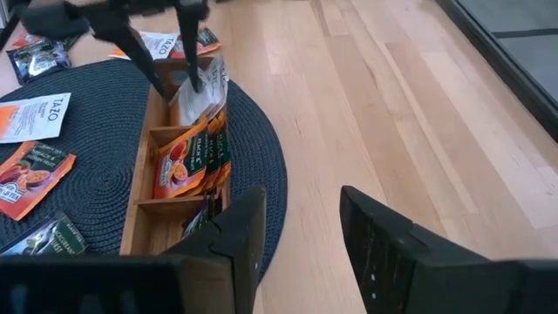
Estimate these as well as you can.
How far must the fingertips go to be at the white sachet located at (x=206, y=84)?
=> 222 mm away.
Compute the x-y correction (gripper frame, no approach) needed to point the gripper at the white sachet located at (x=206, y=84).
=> The gripper should go 87 mm left and 22 mm up.
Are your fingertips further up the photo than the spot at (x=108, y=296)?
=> Yes.
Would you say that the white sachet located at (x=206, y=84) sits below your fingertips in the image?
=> No.
